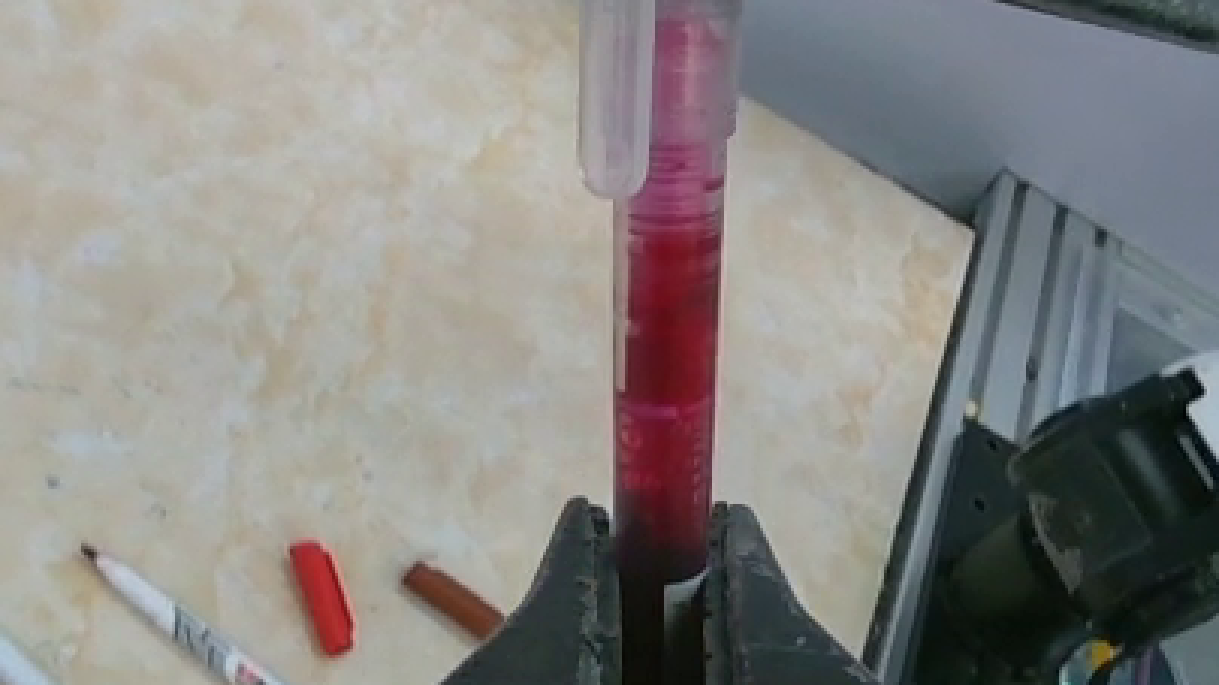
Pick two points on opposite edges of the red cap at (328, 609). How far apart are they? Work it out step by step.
Real span ≈ 4.2 cm
Endpoints: (303, 540), (343, 651)
Span in the image = √((343 - 303)² + (651 - 540)²) = 118 px
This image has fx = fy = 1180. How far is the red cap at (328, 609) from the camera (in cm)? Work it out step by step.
Depth = focal length × real span / span in the image = 1180 × 4.2 / 118 = 42.0 cm
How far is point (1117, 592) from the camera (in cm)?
41.8
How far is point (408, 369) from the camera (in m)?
0.49
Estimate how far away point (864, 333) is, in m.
0.61
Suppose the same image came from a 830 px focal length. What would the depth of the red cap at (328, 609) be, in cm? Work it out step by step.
Depth = focal length × real span / span in the image = 830 × 4.2 / 118 = 29.5 cm
